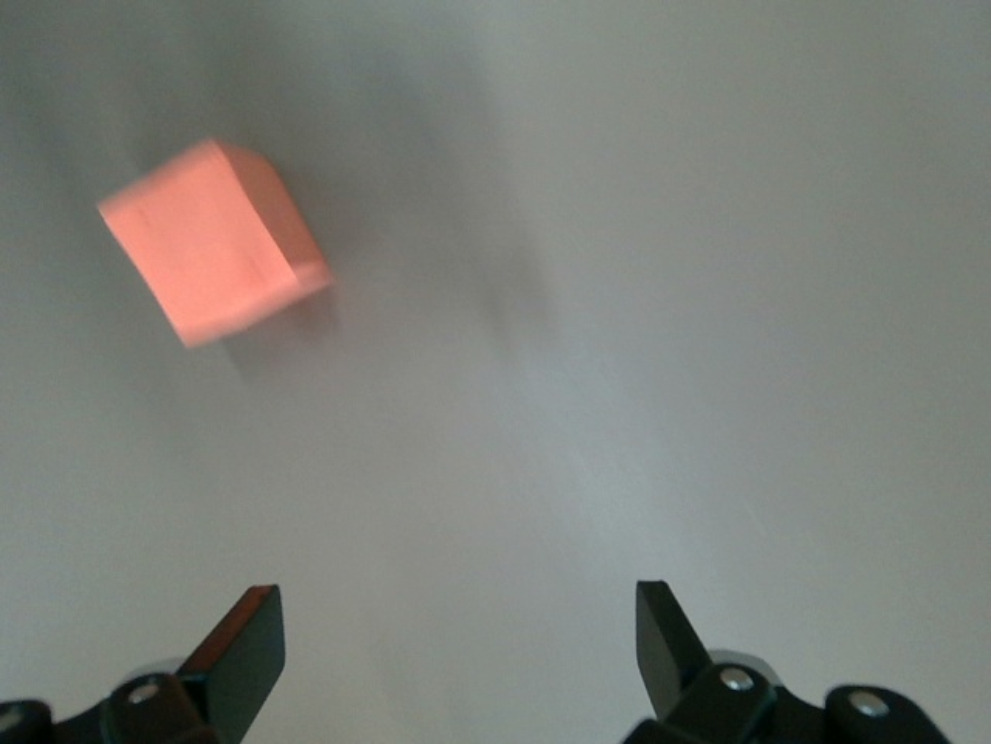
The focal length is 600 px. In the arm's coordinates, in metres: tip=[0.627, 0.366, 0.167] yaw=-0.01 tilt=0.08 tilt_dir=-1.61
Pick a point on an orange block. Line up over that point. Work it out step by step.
Orange block: at (211, 228)
Spot straight below the gripper: (477, 424)
Gap right in the picture ≈ -0.105 m
Gap up in the picture ≈ 0.103 m
Picture right, in the arm's axes = (cos(yaw), sin(yaw)) = (cos(-0.01), sin(-0.01)) = (1.000, -0.010)
Picture up, in the arm's axes = (-sin(yaw), cos(yaw)) = (0.010, 1.000)
Move = gap right × picture right + gap up × picture up = -0.105 × (1.000, -0.010) + 0.103 × (0.010, 1.000) = (-0.104, 0.104) m
Goal = tip + move = (0.627, 0.366) + (-0.104, 0.104) = (0.523, 0.470) m
Length of the move = √((-0.104)² + 0.104²) = 0.147 m
Lined up already (within 0.02 m)? 0.147 ≥ 0.02, so no
